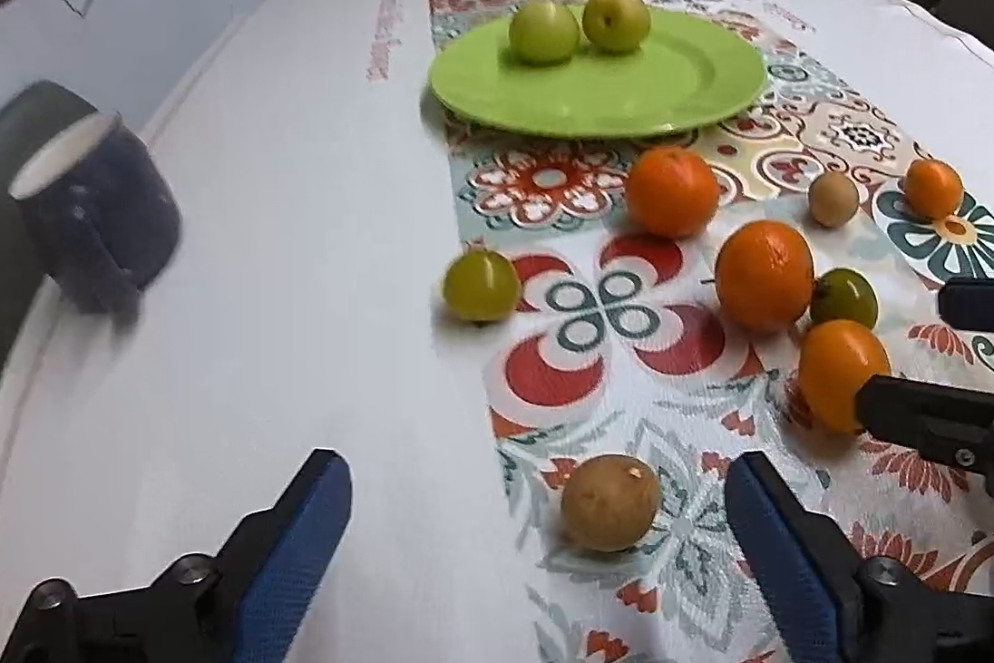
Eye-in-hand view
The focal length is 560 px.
If a fog effect that thickens with distance were added to this image, which of the small brown fruit near 611,496 or the dark blue mug would stay more clearly visible?
The small brown fruit.
If you subtract the horizontal image position of the small brown fruit near 611,496 from that of the dark blue mug, measured from the left edge, is the result positive?
No.
If a grayscale depth render shows close things white and distant things black, which would be whiter, the small brown fruit near 611,496 or the dark blue mug?
The small brown fruit.
Sweeping a sheet leftward across the whole view, which ends up covered first: the small brown fruit near 611,496 or the dark blue mug?
The small brown fruit.
Suppose the photo is turned upside down. Does the dark blue mug end up nearer the bottom than the small brown fruit near 611,496?
Yes.
